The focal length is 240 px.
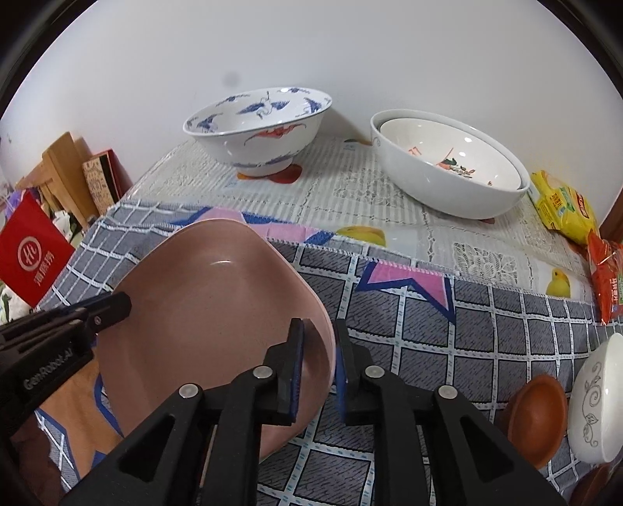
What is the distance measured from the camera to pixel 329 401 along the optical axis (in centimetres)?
12.9

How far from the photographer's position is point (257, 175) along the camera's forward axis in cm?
27.4

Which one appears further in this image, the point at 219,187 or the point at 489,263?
the point at 219,187

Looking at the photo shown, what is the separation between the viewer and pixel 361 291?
17.0cm

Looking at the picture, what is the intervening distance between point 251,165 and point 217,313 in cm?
16.7

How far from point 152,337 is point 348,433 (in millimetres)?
143

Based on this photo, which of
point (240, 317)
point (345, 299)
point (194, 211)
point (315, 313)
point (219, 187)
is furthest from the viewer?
point (219, 187)

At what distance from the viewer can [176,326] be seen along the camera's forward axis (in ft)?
0.461

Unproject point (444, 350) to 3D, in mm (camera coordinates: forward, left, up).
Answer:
(144, -89, -60)

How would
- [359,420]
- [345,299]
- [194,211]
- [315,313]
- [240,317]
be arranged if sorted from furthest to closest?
[194,211] → [345,299] → [240,317] → [315,313] → [359,420]

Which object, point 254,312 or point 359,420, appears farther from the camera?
point 254,312

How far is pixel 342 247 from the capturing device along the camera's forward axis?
189 mm

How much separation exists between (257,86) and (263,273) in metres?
0.325

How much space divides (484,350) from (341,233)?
153mm

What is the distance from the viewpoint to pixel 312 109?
0.273m

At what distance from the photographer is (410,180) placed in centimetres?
19.5

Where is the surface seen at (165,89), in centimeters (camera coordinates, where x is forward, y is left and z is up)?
(29.3, 28.7, 33.4)

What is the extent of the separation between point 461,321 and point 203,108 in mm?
384

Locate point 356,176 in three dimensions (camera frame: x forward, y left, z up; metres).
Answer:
(0.268, -0.046, 0.105)

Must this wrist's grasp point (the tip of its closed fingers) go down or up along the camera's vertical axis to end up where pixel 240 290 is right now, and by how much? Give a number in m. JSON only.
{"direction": "up", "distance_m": 0.020}

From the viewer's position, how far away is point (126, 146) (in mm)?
399

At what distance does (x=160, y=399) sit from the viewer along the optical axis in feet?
0.375

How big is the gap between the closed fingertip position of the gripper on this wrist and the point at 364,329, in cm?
4.1

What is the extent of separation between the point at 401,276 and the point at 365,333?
2.16 inches

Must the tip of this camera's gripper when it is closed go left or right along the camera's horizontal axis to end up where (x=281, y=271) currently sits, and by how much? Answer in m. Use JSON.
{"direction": "left", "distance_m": 0.022}

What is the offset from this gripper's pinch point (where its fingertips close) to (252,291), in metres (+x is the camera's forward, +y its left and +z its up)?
(0.021, 0.042, 0.020)

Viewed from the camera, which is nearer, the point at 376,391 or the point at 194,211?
the point at 376,391
